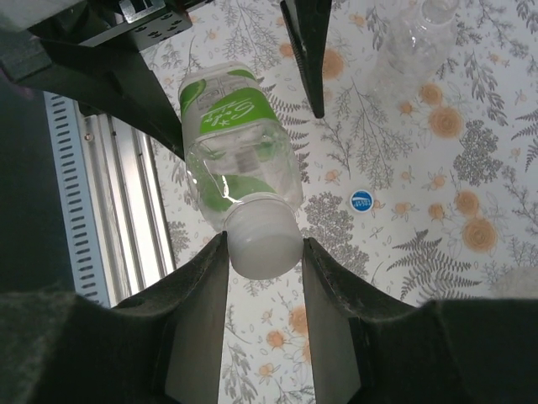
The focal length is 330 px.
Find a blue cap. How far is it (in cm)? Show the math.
Location: (361, 201)
Edge pixels: (350, 201), (373, 201)
Size in the image = 373 - 350 = 23 px
Physical size ~ 2.8 cm
Distance from the camera = focal length * physical size / size in the image = 330 * 2.8 / 23 = 40.2 cm
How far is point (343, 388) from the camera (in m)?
0.07
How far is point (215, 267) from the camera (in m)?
0.10
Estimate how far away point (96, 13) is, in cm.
14.8
